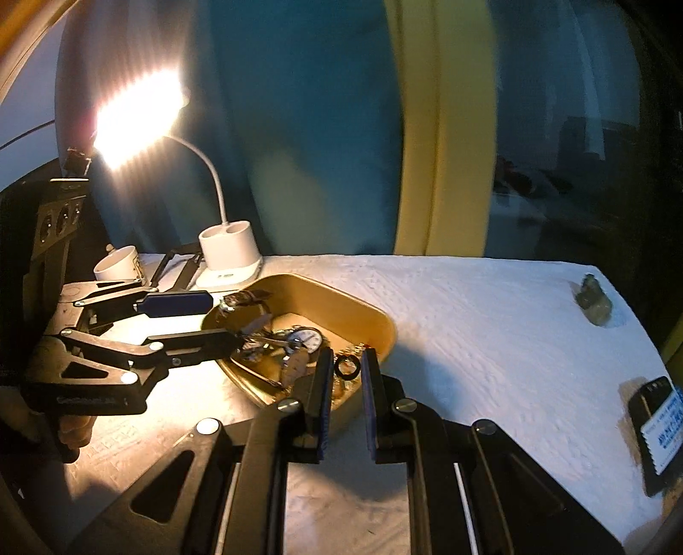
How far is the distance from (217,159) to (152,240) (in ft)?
1.012

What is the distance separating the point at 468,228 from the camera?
1.103 ft

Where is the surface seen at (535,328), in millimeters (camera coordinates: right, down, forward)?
(211, 47, 231)

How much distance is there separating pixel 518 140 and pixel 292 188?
40.0 centimetres

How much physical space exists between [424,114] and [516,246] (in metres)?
0.345

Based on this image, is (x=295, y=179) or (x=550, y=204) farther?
(x=550, y=204)

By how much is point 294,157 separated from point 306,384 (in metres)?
0.333

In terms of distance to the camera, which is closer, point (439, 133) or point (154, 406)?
point (154, 406)

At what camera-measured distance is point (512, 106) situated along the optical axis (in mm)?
293

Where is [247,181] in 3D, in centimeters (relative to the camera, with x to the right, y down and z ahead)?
(-15.6, -16.7, 37.4)

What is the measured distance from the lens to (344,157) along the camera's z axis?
1.091 feet

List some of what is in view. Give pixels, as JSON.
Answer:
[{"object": "white cup", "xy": [118, 263]}, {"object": "small black ring", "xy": [347, 377]}, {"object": "phone", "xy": [646, 406]}]

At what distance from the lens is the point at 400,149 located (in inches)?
12.92

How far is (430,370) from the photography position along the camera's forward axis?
21.6 cm

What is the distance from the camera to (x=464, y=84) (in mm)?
201

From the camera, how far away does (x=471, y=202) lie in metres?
0.307

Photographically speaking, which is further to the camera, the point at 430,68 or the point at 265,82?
the point at 265,82

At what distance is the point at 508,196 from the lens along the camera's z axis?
1.295 ft
